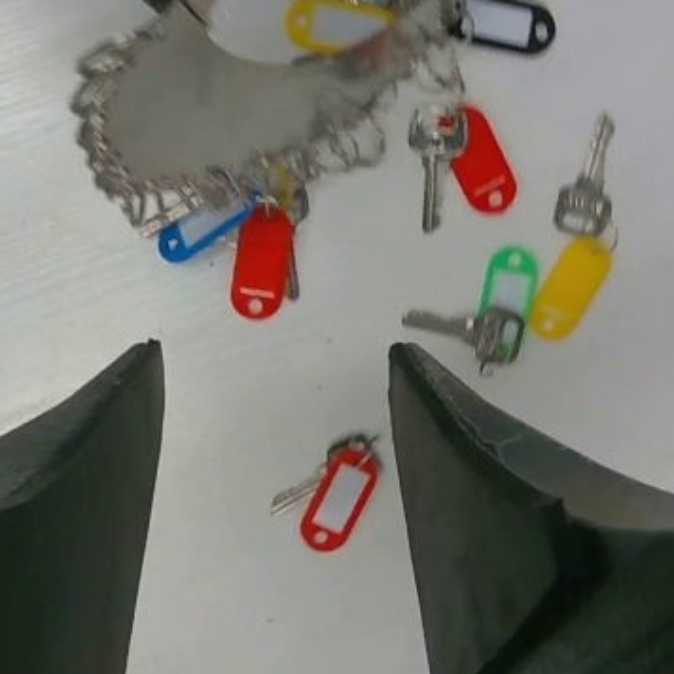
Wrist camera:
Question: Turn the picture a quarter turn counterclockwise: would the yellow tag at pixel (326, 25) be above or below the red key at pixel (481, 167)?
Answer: below

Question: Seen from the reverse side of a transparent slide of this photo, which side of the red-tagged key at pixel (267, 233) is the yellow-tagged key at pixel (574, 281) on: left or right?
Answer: left

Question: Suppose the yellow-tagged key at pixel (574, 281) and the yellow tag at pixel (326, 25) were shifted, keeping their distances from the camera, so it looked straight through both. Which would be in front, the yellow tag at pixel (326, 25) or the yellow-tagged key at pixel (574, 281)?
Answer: the yellow tag

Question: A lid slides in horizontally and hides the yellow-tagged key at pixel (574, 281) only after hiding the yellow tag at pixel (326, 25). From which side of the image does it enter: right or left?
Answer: left

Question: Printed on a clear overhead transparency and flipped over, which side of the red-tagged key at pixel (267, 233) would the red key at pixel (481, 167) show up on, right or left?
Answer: left

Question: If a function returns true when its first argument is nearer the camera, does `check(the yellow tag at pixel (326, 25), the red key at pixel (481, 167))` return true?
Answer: yes

